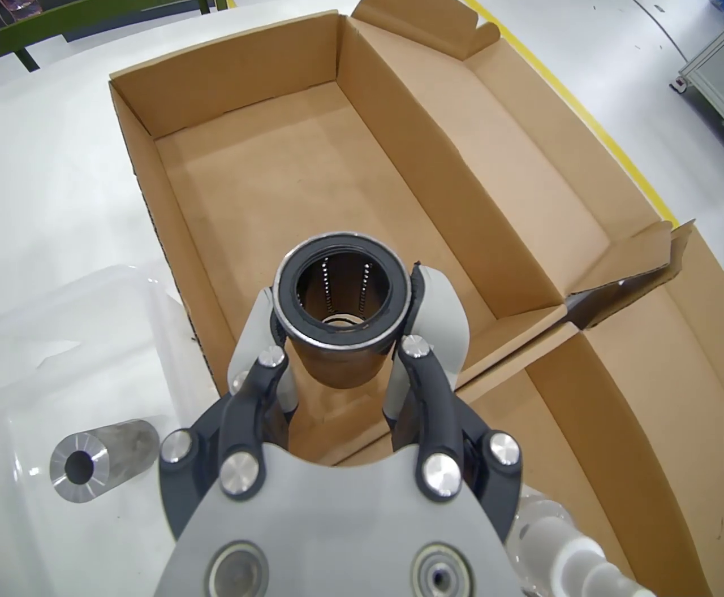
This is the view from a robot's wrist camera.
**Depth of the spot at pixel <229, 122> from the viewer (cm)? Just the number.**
26.4

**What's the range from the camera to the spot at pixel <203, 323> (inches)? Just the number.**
6.4

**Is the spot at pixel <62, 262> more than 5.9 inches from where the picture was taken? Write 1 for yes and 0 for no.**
1

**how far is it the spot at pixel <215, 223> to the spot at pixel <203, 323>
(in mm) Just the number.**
107

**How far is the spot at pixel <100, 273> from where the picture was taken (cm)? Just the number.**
12.2

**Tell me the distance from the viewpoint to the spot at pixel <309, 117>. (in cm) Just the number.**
27.4

